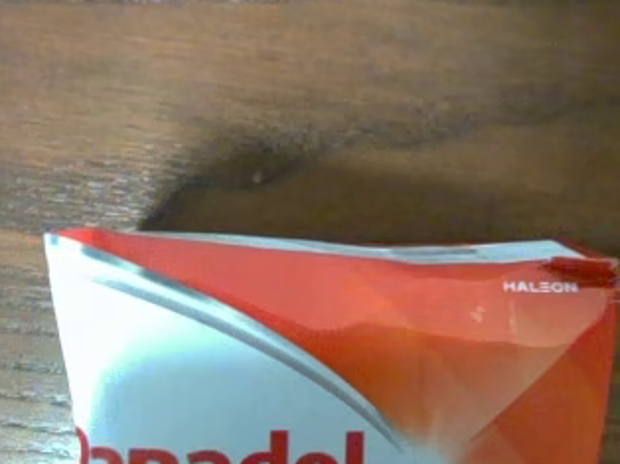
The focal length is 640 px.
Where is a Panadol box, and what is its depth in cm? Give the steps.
Location: (334, 427)
Endpoints: (81, 456), (599, 456)
Size in pixels = 599 - 81 = 518 px
Actual size: about 5.9 cm
Distance from the camera = focal length * actual size / size in pixels = 640 * 5.9 / 518 = 7.3 cm
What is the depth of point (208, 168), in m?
0.106
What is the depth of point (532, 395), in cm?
7.2
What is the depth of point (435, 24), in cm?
10.6
